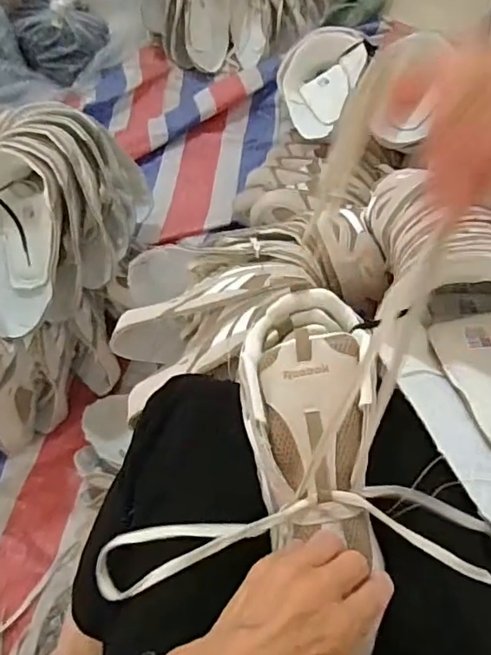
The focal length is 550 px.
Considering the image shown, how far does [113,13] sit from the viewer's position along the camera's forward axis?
4.667 feet

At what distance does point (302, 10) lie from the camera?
122.0 centimetres

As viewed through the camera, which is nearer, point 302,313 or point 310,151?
point 302,313

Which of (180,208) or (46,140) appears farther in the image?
(180,208)

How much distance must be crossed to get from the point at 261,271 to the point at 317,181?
1.194ft

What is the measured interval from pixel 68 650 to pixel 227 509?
21.0 cm

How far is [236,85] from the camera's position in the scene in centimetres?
116.9

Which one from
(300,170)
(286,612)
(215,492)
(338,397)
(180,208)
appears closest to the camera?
(286,612)

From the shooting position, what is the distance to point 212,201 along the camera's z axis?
3.459 feet

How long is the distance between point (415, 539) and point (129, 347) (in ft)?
1.166

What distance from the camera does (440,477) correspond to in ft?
1.445

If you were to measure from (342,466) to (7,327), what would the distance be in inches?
19.56

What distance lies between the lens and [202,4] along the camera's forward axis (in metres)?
1.202

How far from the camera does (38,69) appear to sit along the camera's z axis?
1168 millimetres

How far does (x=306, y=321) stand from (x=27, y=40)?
108.1 centimetres

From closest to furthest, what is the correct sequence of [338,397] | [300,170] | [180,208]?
[338,397] < [300,170] < [180,208]

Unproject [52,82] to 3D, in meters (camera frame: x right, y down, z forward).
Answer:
(-0.428, -0.542, 1.182)

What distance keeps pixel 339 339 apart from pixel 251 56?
3.499 ft

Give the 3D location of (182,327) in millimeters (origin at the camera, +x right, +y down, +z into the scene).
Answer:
(-76, -2, 668)

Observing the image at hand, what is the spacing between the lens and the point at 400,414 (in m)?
0.461

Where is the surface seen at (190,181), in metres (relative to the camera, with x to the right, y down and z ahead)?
(-0.109, -0.292, 1.073)

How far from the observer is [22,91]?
1.158 meters

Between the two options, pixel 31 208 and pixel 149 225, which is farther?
pixel 149 225
